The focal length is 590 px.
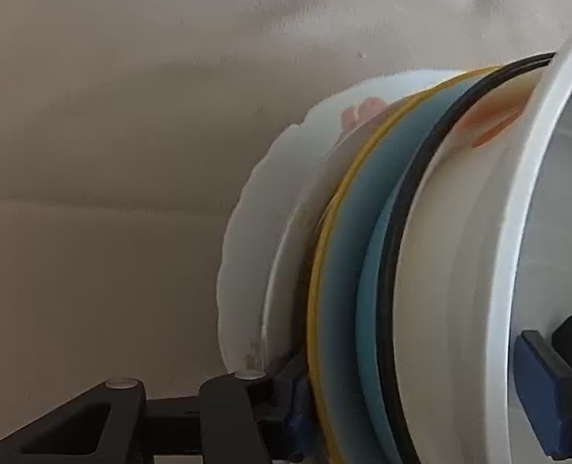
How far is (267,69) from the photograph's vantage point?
253 mm

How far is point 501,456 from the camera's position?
0.279ft

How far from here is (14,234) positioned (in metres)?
0.227

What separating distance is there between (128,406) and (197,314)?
14.0cm

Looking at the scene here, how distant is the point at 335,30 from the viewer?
0.263 metres

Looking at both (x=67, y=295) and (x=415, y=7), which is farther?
(x=415, y=7)

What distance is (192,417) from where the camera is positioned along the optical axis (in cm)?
9.3

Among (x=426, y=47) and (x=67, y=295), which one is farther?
(x=426, y=47)

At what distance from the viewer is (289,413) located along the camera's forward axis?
0.098 meters

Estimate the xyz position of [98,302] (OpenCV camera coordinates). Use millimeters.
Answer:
(-76, 28, 226)

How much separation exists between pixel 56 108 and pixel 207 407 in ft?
0.620

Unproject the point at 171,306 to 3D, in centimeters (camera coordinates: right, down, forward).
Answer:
(-4.6, 2.9, 22.9)

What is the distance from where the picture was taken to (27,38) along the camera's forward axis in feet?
0.803

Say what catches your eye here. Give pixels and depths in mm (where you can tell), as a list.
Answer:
- blue plate (366, 282)
- beige cloth-covered sofa (107, 78): 244 mm

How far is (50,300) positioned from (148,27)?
4.94 inches

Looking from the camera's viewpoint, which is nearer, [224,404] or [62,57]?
[224,404]

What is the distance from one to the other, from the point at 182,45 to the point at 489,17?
0.519ft

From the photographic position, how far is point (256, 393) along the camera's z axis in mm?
100
